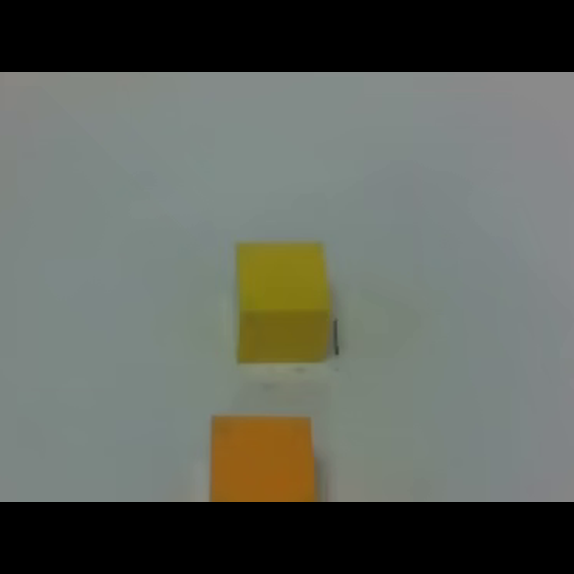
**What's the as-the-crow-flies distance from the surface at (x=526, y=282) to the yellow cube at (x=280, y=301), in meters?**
0.174

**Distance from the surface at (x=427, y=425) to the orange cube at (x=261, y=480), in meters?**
0.113

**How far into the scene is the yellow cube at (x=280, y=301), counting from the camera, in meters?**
0.408

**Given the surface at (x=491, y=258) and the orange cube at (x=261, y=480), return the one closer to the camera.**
orange cube at (x=261, y=480)

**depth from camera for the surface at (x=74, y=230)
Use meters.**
0.493

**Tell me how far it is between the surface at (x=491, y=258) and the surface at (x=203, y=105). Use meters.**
0.241

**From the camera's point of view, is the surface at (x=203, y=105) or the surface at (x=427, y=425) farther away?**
surface at (x=203, y=105)

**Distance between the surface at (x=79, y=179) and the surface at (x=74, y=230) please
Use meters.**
0.049

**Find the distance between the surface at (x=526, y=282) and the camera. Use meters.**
0.495

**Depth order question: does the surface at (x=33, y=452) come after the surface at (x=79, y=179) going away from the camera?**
No

